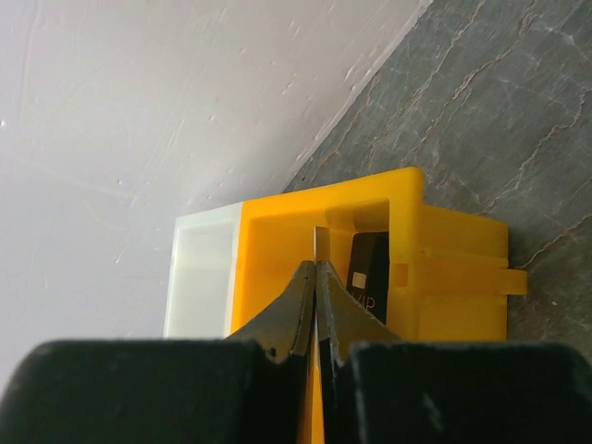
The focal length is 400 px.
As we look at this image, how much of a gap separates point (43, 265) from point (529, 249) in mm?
383

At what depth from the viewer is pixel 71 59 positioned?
22.5cm

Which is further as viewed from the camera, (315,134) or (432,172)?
(315,134)

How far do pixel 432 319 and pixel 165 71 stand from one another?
20.7cm

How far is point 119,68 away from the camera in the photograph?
0.769ft

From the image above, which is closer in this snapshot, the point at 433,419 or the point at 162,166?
the point at 433,419

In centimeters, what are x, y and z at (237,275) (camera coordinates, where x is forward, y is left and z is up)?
(21.3, 3.1, -2.8)

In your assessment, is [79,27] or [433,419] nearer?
[433,419]

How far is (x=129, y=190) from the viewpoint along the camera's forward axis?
1.036ft

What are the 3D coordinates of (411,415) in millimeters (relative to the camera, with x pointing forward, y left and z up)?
(30, -9, -15)

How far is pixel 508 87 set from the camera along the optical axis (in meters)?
0.185

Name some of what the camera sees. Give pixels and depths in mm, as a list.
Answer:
- thin pale card (320,242): 156 mm

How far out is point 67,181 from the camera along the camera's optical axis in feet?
0.969

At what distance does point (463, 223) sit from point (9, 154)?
277mm

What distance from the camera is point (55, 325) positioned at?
0.456m

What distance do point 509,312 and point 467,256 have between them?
0.174 ft

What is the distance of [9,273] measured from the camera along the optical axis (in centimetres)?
36.4

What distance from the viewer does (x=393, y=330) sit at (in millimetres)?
122
